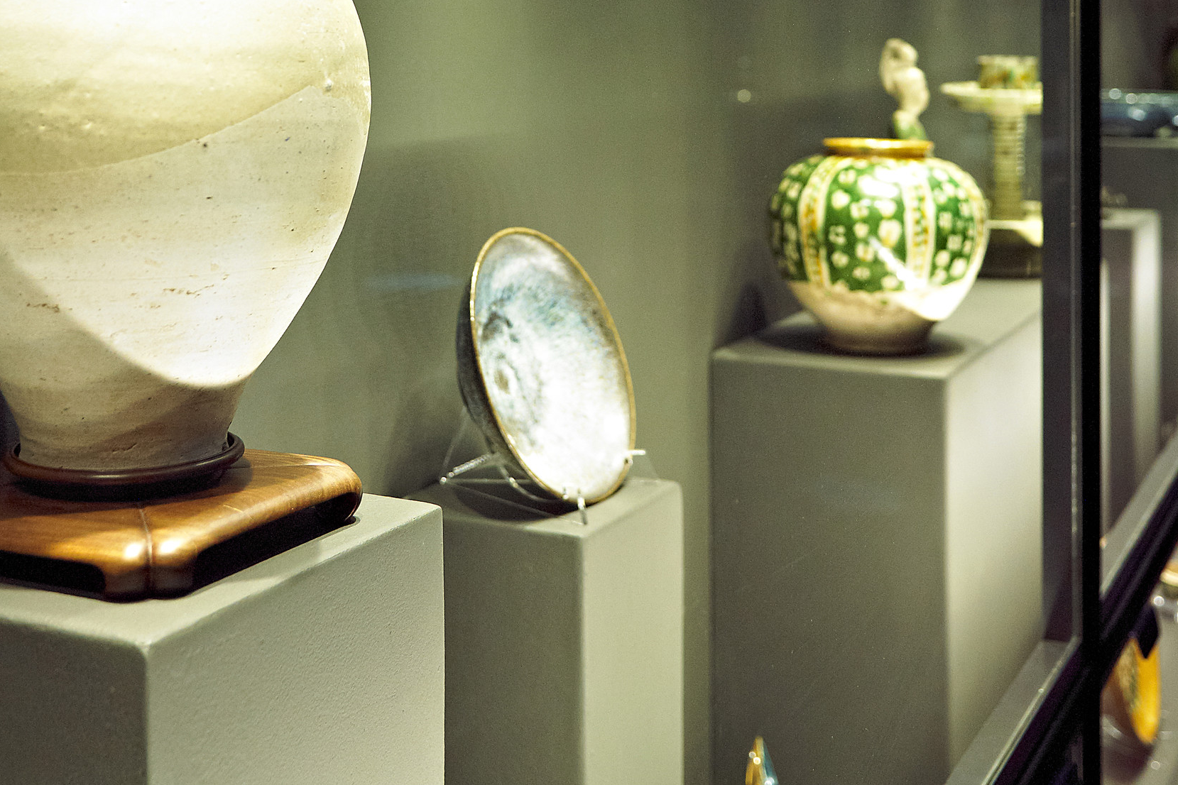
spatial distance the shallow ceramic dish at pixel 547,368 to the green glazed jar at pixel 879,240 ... 0.46 meters.
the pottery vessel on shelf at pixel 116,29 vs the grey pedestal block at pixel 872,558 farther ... The grey pedestal block.
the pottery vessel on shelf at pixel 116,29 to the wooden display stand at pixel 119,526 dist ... 0.24 meters.
